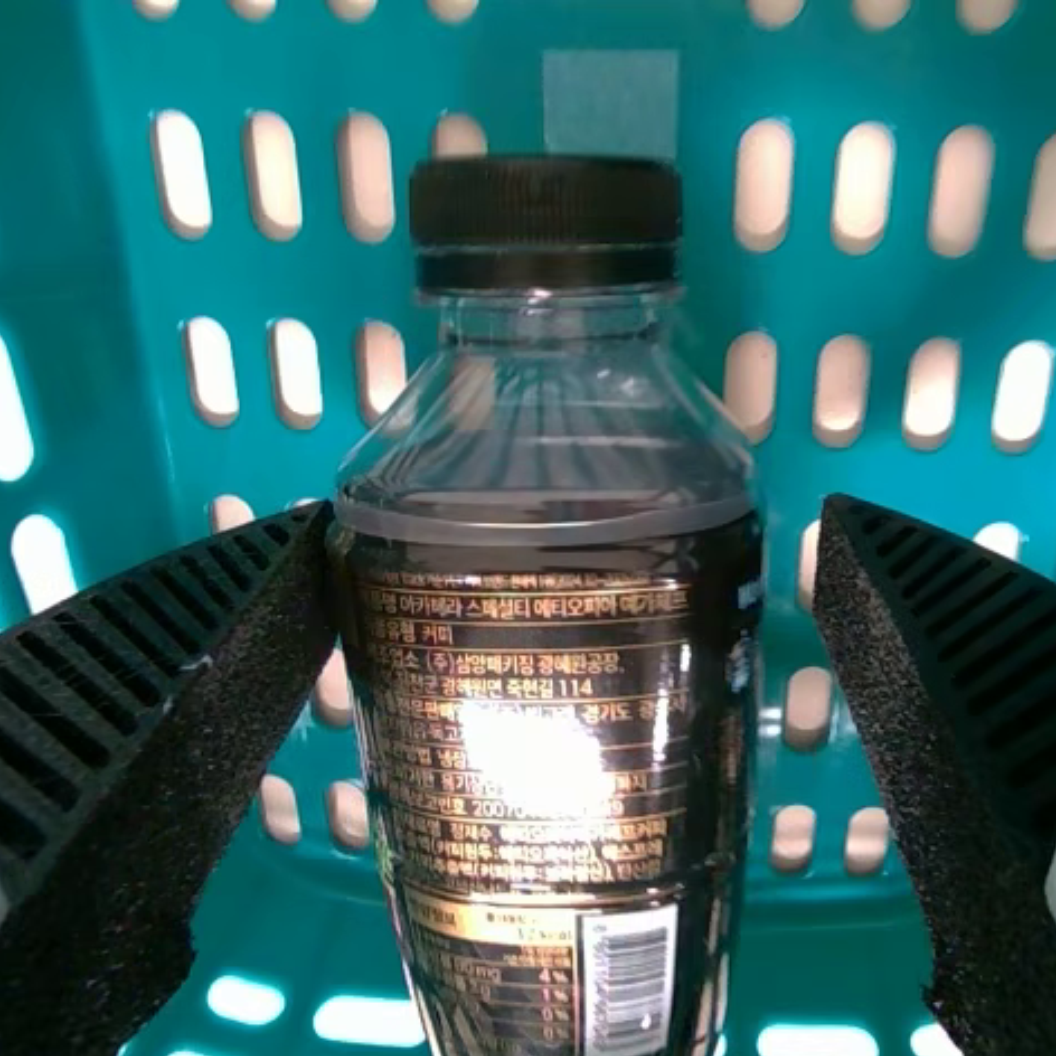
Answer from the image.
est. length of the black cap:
3.8cm.
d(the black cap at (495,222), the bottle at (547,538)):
4.2cm.
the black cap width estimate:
1.6cm.
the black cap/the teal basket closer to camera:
The black cap.
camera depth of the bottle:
11.3cm.
